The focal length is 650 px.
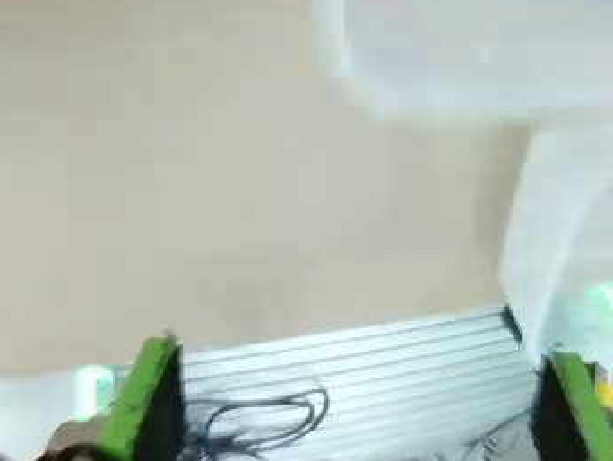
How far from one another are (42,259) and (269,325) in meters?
0.201

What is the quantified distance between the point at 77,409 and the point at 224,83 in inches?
16.47

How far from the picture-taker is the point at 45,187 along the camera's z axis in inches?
16.83

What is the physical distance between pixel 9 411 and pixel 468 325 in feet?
1.909

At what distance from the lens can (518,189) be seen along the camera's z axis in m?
0.526

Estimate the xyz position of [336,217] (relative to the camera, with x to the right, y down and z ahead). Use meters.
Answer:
(0.023, -0.010, 0.500)

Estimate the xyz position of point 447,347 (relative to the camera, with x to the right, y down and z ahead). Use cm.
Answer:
(19.2, 16.1, 86.8)

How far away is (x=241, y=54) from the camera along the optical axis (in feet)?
1.320

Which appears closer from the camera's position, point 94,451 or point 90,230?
point 94,451

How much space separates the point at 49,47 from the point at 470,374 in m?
0.750

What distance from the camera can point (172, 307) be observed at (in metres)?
0.520

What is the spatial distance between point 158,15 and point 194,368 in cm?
50.2

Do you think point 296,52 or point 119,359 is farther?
point 119,359

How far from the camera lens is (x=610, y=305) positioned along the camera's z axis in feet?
2.673

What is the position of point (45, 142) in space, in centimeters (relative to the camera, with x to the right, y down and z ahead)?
(-17.4, -5.7, 40.8)

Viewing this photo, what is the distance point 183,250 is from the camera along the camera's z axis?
486 mm

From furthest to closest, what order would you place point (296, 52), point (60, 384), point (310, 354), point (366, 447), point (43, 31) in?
point (366, 447), point (310, 354), point (60, 384), point (296, 52), point (43, 31)

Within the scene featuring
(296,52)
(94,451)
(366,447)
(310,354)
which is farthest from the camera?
(366,447)

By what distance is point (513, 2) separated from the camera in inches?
16.16

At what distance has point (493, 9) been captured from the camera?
1.352 feet

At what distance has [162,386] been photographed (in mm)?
126

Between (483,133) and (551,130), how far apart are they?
0.066 meters

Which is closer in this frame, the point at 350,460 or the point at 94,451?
the point at 94,451
